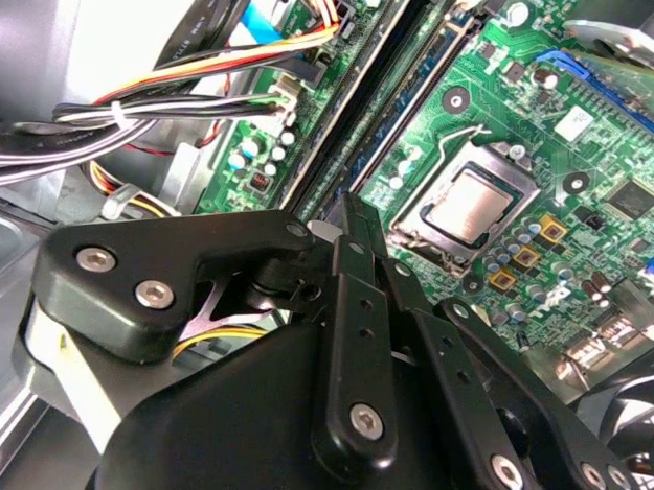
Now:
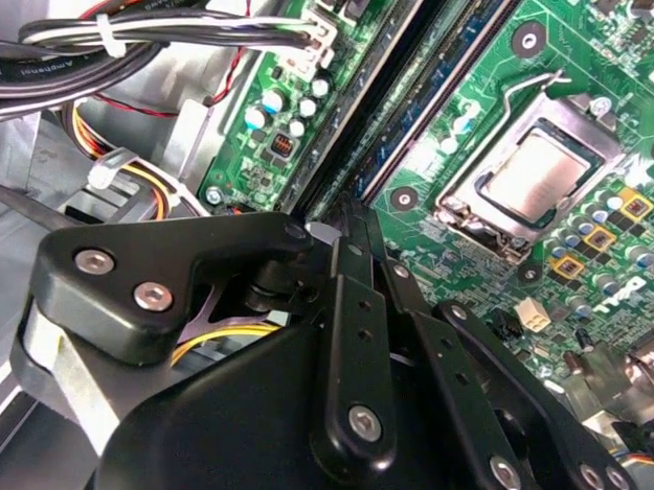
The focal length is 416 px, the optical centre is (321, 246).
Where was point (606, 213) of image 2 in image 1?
[529, 236]
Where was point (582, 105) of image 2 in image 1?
[502, 150]
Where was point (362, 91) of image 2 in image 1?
[319, 143]
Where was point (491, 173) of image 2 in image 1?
[432, 204]
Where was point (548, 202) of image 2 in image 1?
[482, 227]
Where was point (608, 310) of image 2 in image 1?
[542, 315]
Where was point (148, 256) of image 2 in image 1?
on the gripper
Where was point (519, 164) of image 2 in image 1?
[455, 197]
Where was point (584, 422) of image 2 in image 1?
hidden
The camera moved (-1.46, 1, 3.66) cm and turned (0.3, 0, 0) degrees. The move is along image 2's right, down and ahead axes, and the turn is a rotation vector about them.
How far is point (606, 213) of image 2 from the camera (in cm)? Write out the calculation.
Same point in image 1: (529, 236)
Lens distortion: small
Corrected for the turn = (529, 236) rotated by (-0.3, 0, 0) degrees = (529, 238)
Disparity in x = 529 - 606 = -77 px
Pixels from centre = 529 - 321 = 208 px
Depth = (focal length * move right - pixels from centre * move ahead) / disparity = (416 * (-1.46) - 208 * 3.66) / (-77) = (-607.36 - 761.28) / (-77) = -1368.64 / (-77) = 17.8 cm
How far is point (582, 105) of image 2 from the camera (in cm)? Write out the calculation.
Same point in image 1: (502, 150)
Lens distortion: small
Corrected for the turn = (502, 150) rotated by (-0.3, 0, 0) degrees = (502, 152)
Disparity in x = 502 - 582 = -80 px
Pixels from centre = 502 - 321 = 181 px
Depth = (focal length * move right - pixels from centre * move ahead) / disparity = (416 * (-1.46) - 181 * 3.66) / (-80) = (-607.36 - 662.46) / (-80) = -1269.82 / (-80) = 15.9 cm
